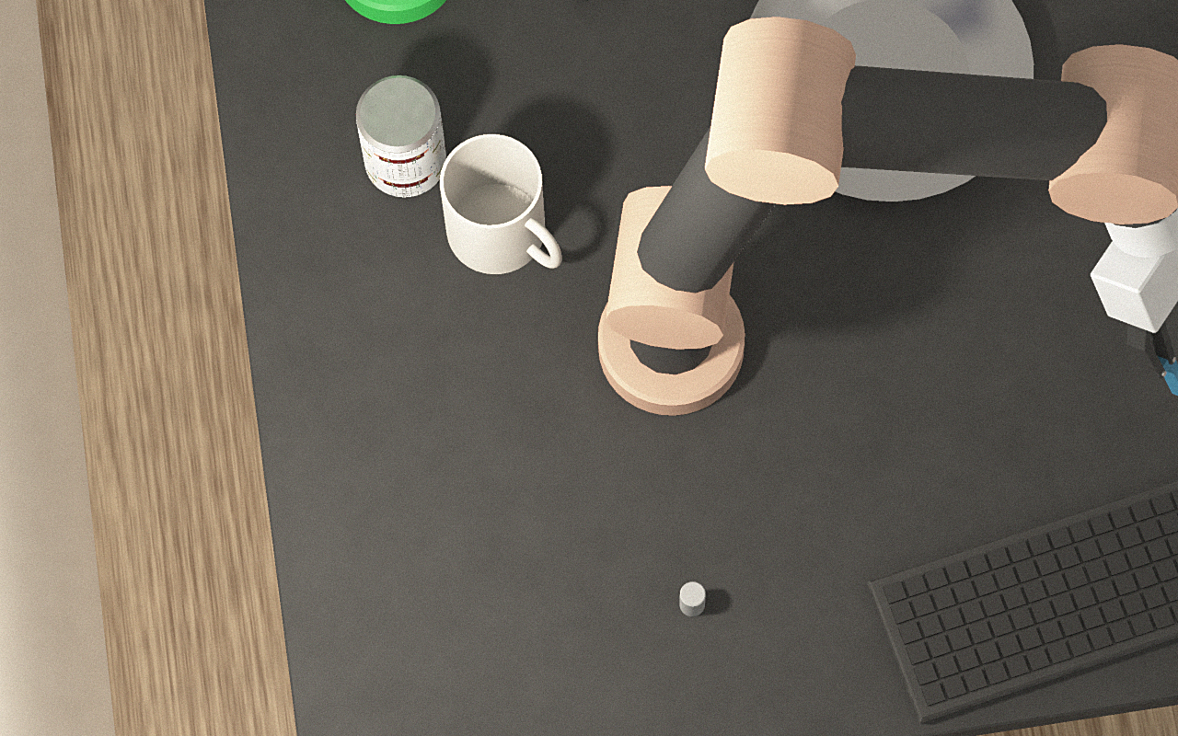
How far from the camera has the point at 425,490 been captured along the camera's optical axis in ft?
9.825

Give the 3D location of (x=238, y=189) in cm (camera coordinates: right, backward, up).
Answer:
(-31.7, -309.4, 16.2)

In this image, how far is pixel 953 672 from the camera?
9.565 ft

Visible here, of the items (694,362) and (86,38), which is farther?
(86,38)

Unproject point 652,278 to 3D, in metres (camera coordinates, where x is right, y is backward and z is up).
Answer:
(0.052, -2.800, 0.073)

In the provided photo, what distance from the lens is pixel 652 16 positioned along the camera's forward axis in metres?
3.146

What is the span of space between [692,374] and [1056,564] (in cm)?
35.5

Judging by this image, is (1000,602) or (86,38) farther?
(86,38)

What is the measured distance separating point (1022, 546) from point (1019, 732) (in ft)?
2.893

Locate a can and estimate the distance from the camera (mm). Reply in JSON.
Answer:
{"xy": [401, 135], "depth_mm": 2989}

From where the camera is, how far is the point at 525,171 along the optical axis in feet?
9.950

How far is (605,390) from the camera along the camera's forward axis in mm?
3024

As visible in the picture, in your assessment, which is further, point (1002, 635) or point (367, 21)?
point (367, 21)

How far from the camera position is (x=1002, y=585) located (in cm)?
294.1

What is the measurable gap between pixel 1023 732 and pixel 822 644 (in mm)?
909

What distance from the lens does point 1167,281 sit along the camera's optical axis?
2710 millimetres

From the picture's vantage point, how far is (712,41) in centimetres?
313.6

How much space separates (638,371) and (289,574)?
35.1cm
